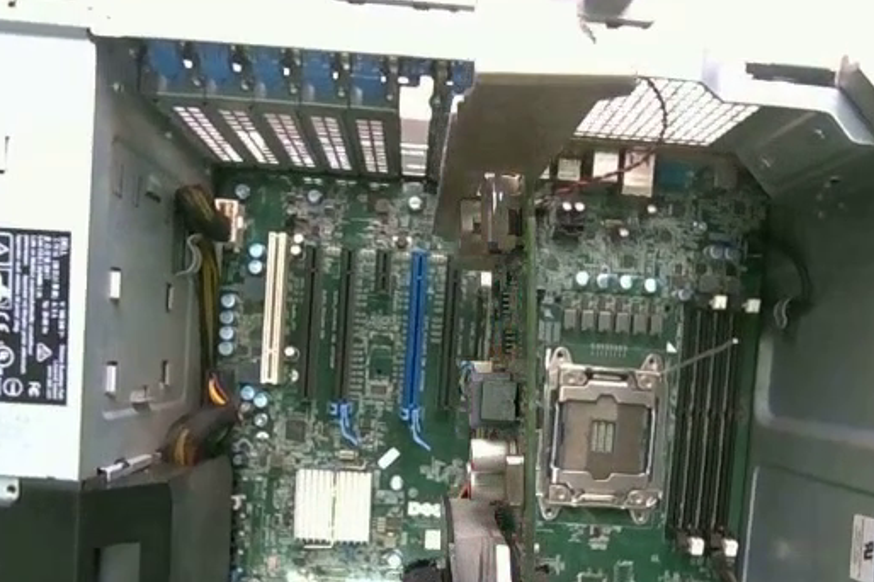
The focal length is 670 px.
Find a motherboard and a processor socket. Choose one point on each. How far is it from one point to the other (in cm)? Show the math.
Motherboard: at (359, 329), depth ≈ 39.5 cm
Processor socket: at (604, 417), depth ≈ 40.0 cm
Offset across the image ≈ 15.5 cm
Depth offset = 40.0 − 39.5 = 0.5 cm
Total distance = √(offset across the image² + depth offset²) = √(15.5² + 0.5²) = 15.5 cm
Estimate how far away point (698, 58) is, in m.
0.25
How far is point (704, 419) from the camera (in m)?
0.40
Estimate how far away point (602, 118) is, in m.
0.33
